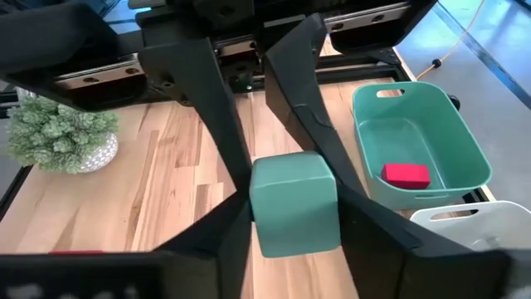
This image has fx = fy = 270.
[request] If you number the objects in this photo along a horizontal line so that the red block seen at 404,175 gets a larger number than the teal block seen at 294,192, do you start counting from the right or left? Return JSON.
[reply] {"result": "left"}
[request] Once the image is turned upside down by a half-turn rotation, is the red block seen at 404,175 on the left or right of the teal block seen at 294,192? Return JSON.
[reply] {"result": "left"}
